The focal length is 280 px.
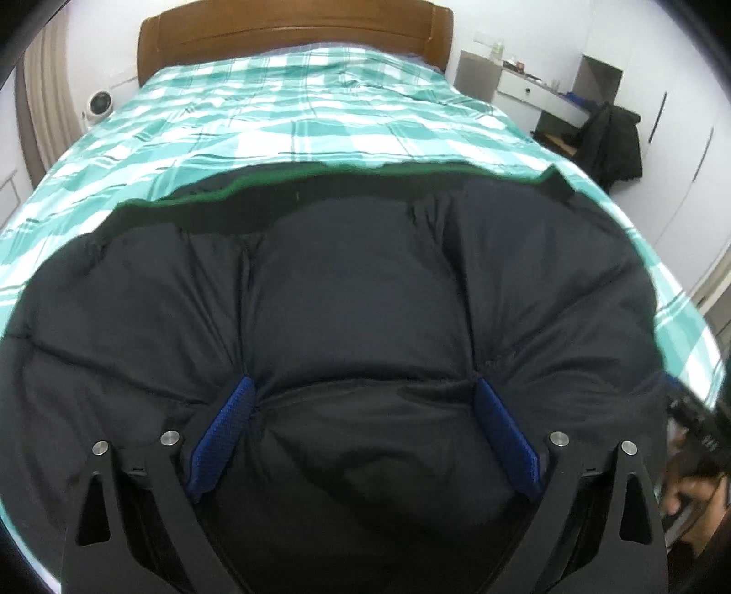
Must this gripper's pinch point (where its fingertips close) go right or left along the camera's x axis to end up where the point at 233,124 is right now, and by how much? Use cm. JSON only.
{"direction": "left", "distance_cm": 25.2}

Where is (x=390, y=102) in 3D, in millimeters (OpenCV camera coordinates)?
(81, -594, 675)

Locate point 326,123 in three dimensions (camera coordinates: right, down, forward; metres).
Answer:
(-0.068, -0.334, 0.443)

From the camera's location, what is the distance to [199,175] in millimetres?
270

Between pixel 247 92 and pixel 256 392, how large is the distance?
3.408ft

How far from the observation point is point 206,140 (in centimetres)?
35.8

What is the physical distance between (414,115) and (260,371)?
0.70 metres

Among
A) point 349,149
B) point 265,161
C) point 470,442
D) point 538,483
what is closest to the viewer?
point 538,483

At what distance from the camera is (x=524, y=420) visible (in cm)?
7.2

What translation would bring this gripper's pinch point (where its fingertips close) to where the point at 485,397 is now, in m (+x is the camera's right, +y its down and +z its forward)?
(0.045, 0.000, -0.039)

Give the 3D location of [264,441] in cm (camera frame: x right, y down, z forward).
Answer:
(-3.5, 4.9, 8.6)

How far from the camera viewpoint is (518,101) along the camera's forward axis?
114.7 centimetres

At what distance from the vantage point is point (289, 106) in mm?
562

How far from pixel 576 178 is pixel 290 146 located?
618 millimetres

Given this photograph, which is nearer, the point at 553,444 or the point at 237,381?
the point at 553,444

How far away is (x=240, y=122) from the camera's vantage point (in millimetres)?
433

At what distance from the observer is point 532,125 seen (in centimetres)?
129.1

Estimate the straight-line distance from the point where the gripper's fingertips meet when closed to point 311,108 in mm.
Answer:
650

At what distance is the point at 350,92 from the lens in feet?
2.47

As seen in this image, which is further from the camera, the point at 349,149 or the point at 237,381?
the point at 349,149

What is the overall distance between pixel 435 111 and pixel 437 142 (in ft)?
1.18

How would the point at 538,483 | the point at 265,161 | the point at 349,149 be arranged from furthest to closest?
the point at 349,149
the point at 265,161
the point at 538,483

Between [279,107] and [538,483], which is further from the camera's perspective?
[279,107]

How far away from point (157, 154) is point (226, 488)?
49.7 centimetres

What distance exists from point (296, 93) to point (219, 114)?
32.6 centimetres

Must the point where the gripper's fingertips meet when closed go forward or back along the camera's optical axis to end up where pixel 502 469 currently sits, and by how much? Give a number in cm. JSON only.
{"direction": "back", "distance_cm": 6.0}

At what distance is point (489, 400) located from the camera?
89 mm
